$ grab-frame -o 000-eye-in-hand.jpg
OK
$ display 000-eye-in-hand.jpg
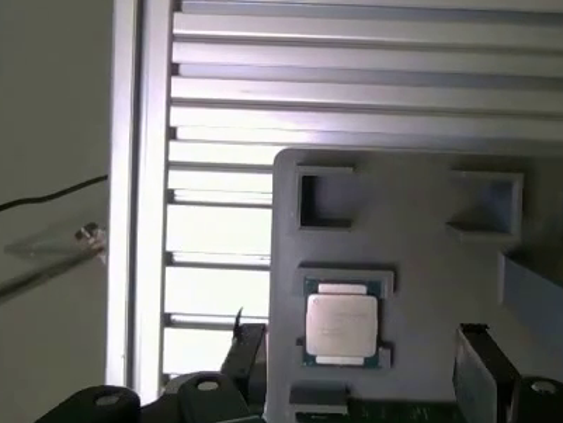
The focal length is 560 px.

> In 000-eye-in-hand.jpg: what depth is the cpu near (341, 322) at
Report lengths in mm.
334 millimetres
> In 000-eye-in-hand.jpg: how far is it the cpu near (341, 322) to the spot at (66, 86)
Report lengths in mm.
1070 millimetres
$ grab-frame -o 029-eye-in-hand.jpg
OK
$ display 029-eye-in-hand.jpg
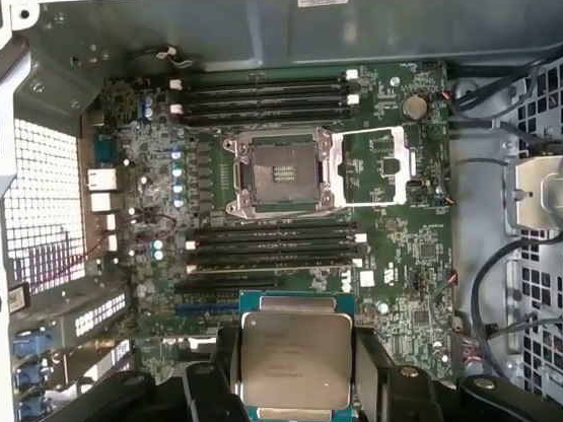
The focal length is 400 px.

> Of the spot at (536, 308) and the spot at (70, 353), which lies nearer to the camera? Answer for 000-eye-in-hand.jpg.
The spot at (536, 308)
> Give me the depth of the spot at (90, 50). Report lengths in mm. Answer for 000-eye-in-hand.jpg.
1204 millimetres
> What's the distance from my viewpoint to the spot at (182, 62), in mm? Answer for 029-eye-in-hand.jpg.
325 millimetres
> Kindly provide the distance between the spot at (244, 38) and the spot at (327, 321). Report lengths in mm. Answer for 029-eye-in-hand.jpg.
219 millimetres
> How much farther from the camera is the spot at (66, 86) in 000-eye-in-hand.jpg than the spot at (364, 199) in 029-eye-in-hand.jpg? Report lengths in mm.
865 millimetres
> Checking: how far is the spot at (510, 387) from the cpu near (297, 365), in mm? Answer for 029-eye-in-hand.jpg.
74 millimetres
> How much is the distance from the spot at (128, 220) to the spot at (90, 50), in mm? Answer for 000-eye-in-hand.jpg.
969 millimetres
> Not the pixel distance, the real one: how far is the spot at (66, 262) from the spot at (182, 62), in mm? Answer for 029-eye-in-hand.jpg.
181 millimetres
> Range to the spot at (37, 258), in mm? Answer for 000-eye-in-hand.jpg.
1255 millimetres
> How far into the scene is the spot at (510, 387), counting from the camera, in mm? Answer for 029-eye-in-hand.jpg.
105 millimetres
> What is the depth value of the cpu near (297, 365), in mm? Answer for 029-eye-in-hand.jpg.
154 millimetres
